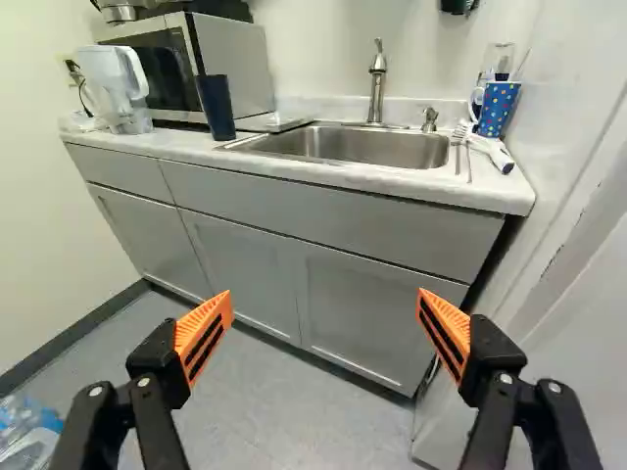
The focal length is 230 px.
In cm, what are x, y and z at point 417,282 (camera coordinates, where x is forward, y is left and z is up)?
(53.8, -21.6, -8.6)

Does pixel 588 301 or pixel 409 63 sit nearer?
pixel 588 301

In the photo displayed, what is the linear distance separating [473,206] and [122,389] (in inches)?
18.71

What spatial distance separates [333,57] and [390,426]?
4.391ft

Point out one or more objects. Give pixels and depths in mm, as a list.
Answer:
- pale bench [191, 149]: 632 mm
- steel sink [362, 147]: 855 mm
- spotted blue mug [498, 110]: 636 mm

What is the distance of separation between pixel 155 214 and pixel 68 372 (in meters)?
0.75

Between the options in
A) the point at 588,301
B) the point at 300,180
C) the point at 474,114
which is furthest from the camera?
the point at 474,114

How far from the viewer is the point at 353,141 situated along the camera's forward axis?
86.1 centimetres

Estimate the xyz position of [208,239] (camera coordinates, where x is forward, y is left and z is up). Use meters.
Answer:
(0.814, 0.403, 0.020)

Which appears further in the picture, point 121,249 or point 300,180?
point 121,249

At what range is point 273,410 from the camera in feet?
2.65

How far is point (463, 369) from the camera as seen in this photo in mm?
120

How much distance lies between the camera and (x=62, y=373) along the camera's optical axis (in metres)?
0.90

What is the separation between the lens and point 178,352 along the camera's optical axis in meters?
0.12

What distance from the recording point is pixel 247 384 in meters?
0.88

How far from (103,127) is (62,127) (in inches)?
5.92

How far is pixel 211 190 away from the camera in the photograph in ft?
2.18

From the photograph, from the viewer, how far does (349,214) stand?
51.6cm
